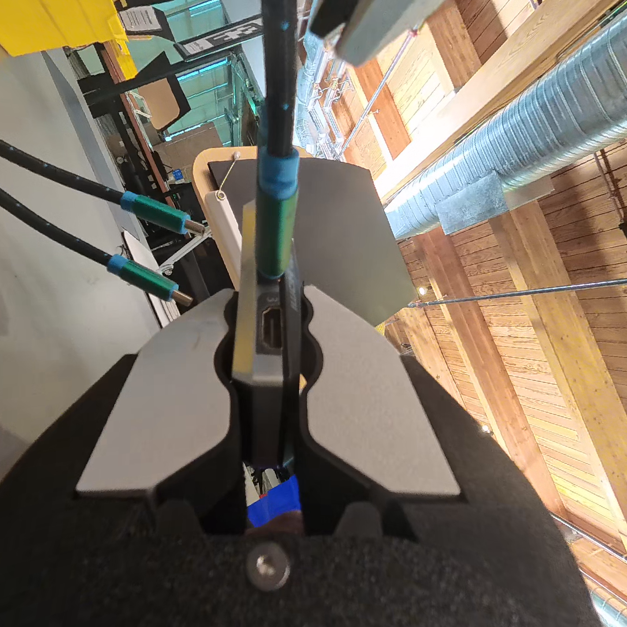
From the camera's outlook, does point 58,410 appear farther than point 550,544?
Yes

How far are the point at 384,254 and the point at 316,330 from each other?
623mm

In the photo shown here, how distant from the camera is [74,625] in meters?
0.04

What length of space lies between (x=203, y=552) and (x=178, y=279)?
1.86 metres

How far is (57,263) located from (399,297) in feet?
1.88

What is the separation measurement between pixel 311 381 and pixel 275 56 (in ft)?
0.23

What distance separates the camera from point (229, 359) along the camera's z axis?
0.330ft

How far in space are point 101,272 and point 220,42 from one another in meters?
0.97

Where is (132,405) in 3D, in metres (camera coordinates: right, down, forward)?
(-0.040, 0.020, 0.073)

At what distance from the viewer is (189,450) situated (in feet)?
0.22

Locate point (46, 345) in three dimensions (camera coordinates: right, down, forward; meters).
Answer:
(-0.136, 0.016, 0.164)

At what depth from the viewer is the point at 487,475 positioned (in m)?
0.07

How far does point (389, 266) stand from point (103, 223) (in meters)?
0.50

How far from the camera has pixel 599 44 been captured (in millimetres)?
1695

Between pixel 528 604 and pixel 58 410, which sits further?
pixel 58 410

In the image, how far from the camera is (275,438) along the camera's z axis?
9.3 centimetres

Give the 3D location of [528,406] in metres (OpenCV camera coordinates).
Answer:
(2.475, 1.109, 4.513)

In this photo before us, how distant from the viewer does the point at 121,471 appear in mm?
60

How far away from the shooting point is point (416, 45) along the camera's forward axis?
12.302 feet

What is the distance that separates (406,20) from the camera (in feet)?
0.25
